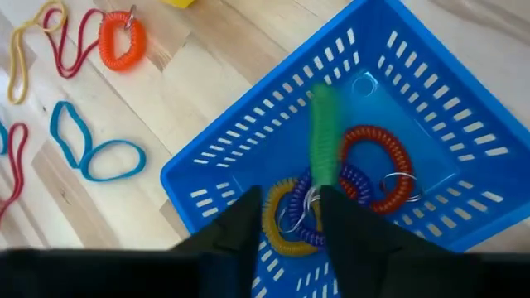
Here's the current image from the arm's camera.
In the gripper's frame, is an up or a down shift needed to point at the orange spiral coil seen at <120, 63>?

Move up.

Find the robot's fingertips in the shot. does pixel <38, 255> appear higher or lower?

Pixel <38, 255> is lower in the shot.

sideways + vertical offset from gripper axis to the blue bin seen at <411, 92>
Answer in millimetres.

Go 72mm to the right and 33mm up.

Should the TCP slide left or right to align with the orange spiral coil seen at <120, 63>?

Left, as far as I can tell.

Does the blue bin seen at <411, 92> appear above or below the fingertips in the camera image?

In the camera image, the blue bin seen at <411, 92> is above the fingertips.

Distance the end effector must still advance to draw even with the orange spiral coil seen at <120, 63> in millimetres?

Something like 154mm.

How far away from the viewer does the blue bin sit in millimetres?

151mm from the camera.

